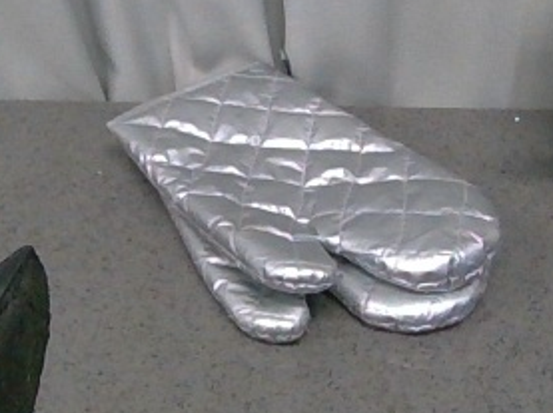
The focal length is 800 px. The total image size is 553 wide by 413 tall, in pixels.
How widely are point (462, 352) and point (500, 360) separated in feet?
0.071

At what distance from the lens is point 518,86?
2.156 feet

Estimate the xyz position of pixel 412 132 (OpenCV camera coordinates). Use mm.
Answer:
(111, -61, 646)

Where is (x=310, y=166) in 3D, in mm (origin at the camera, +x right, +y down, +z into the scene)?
(24, -28, 555)

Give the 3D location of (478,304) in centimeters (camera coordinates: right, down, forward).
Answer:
(12.4, 5.9, 49.7)

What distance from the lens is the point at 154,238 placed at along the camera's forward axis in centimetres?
54.1

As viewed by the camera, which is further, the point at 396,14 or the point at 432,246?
the point at 396,14

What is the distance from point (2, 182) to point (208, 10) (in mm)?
202

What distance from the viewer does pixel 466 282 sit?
1.539 ft

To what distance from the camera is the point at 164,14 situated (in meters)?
0.638

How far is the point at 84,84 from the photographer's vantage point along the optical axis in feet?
2.190

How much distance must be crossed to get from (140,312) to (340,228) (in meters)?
0.130

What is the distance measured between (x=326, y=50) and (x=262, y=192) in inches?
6.41

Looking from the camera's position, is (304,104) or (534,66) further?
(534,66)

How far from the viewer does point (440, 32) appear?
2.075ft

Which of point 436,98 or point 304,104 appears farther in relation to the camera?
point 436,98

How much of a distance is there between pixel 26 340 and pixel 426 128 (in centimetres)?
58.4

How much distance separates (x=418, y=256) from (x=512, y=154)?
0.202m

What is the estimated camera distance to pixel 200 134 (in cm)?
57.6

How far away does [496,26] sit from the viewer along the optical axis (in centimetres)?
62.4

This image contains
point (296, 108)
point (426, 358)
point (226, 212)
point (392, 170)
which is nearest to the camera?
point (426, 358)

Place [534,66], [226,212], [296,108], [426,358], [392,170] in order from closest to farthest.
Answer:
[426,358] < [226,212] < [392,170] < [296,108] < [534,66]

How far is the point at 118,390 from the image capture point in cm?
44.3
